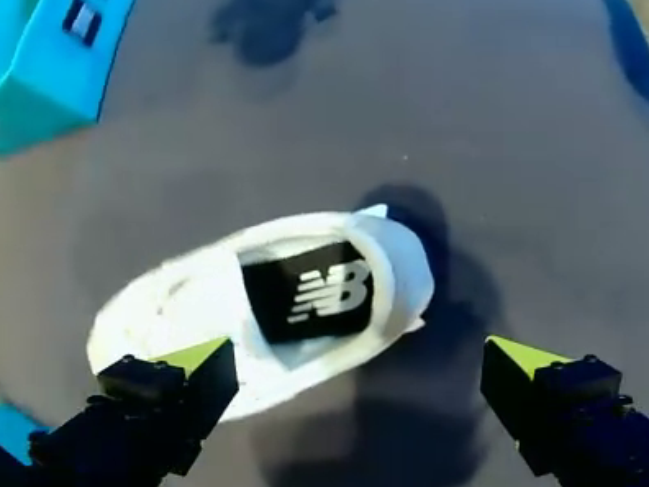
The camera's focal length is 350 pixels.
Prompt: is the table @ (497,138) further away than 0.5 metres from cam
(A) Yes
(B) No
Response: B

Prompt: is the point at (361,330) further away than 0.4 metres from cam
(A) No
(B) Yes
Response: A

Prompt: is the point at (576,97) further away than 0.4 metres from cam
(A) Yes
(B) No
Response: B

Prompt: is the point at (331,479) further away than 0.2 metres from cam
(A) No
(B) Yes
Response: B

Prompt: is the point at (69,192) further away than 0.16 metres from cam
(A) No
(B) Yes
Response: B

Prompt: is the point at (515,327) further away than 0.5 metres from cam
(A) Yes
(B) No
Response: B

